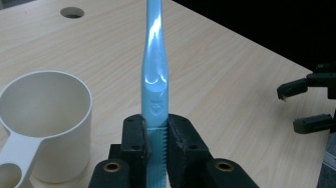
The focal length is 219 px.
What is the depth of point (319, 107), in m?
0.391
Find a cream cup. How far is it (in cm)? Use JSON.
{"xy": [45, 121], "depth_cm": 23.4}
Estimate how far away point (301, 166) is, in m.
0.303
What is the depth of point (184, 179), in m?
0.078
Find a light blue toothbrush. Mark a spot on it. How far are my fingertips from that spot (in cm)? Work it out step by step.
Where the fingertips would meet: pixel (156, 131), depth: about 11.4 cm
Light blue toothbrush: pixel (155, 72), depth: about 9.3 cm
Ahead = object depth - fingertip depth = 9.3 - 11.4 = -2.1 cm
Right of the fingertips: about -0.2 cm
Down from the fingertips: about -2.7 cm
Total distance = sqrt(ahead^2 + right^2 + down^2) = sqrt((-2.1)^2 + (-0.2)^2 + (-2.7)^2) = 3.4 cm
